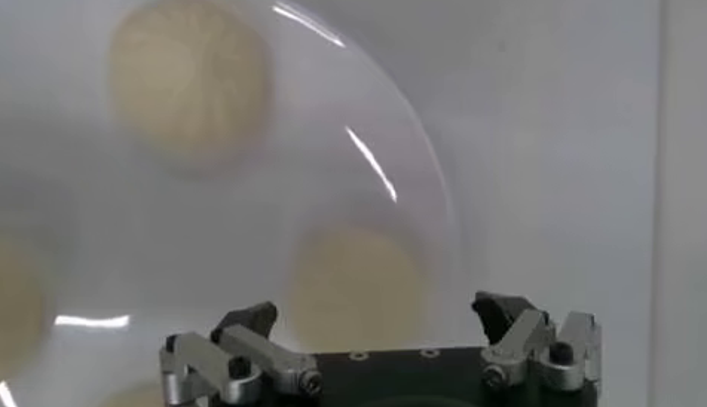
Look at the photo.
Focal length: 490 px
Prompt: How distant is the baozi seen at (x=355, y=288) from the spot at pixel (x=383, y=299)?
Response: Somewhere around 2.0 centimetres.

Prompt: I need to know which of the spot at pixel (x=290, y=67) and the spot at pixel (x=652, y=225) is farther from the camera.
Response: I think the spot at pixel (x=652, y=225).

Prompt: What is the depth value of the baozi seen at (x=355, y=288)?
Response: Estimated at 29.7 centimetres.

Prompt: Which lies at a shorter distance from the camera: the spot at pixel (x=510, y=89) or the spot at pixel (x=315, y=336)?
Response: The spot at pixel (x=315, y=336), it seems.

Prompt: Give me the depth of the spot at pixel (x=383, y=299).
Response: Maybe 30.2 centimetres.

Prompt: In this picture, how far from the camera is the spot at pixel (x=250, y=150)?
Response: About 27.9 centimetres.

